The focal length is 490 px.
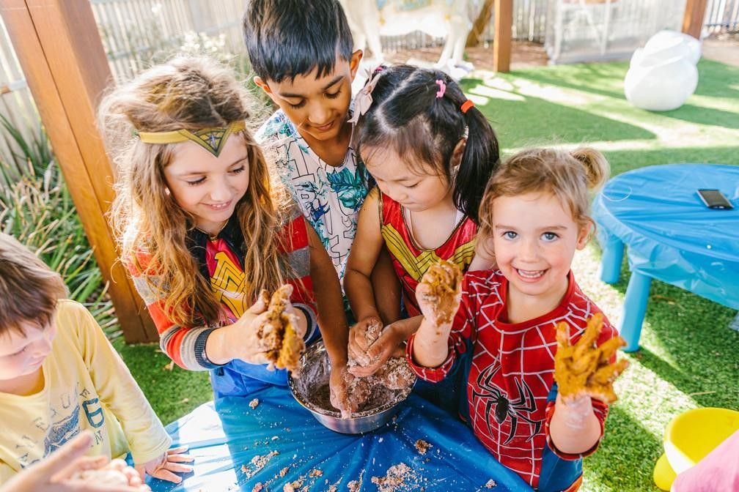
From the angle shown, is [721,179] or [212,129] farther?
[721,179]

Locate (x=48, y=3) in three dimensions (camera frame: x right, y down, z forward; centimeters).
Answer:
(-142, -107, 218)

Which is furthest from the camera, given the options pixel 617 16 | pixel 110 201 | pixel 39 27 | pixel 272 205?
pixel 617 16

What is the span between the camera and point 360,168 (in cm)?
178

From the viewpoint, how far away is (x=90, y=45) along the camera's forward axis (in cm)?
237

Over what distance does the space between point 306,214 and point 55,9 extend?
1.50m

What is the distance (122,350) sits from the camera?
10.2 feet

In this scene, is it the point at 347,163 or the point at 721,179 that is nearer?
the point at 347,163

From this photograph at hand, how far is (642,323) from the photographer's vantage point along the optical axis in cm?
289

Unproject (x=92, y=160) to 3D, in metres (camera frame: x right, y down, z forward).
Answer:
(-1.43, -0.44, 2.55)

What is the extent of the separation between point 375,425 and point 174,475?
0.65 metres

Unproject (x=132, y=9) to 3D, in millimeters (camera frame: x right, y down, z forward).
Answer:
(-2611, -2611, 5434)

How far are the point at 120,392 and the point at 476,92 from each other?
6.38m

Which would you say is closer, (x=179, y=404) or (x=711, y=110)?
(x=179, y=404)

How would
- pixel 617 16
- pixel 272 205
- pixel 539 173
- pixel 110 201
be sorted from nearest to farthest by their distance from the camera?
pixel 539 173 < pixel 272 205 < pixel 110 201 < pixel 617 16

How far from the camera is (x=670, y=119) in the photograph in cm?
565

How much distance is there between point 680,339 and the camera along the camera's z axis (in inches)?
113

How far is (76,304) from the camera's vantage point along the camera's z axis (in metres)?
1.49

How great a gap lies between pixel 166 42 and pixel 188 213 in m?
5.29

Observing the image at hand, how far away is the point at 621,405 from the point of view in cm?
247

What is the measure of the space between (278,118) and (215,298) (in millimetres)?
738

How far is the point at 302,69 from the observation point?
153 centimetres

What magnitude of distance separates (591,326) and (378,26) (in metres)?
7.03
